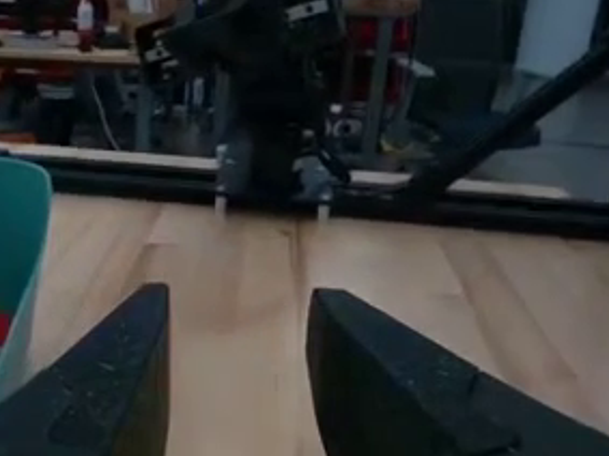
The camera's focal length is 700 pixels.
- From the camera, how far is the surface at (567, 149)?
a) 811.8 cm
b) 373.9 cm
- b) 373.9 cm
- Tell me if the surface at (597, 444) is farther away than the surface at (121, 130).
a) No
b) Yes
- a) No
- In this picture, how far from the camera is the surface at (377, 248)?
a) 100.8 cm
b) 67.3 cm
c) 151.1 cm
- b) 67.3 cm
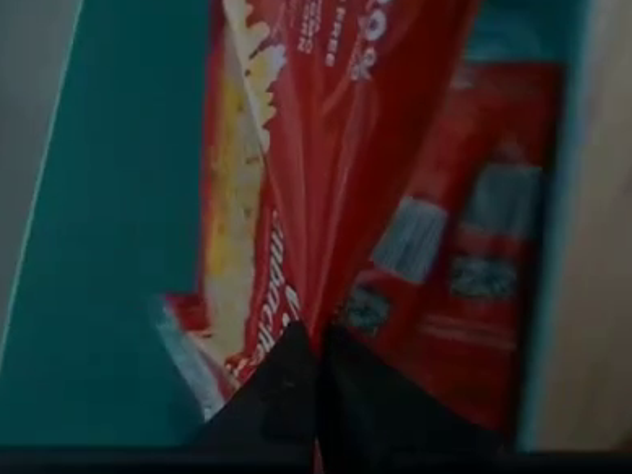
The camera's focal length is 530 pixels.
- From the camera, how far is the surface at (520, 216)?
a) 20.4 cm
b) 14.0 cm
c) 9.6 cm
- a) 20.4 cm
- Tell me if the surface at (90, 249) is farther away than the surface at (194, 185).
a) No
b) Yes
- a) No
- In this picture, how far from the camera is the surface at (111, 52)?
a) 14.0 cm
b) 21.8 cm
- b) 21.8 cm
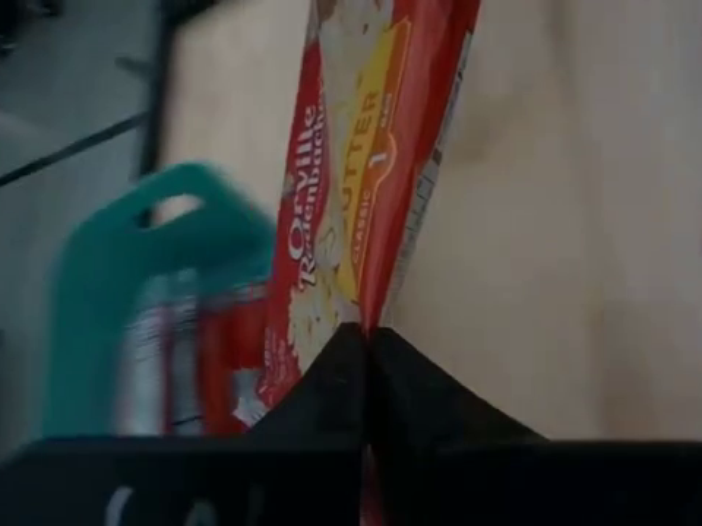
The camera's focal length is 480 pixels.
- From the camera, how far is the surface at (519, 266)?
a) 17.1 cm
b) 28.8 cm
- b) 28.8 cm
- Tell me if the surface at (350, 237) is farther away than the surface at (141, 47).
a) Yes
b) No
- b) No
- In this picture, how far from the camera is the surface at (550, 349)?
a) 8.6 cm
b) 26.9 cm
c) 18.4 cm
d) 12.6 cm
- b) 26.9 cm
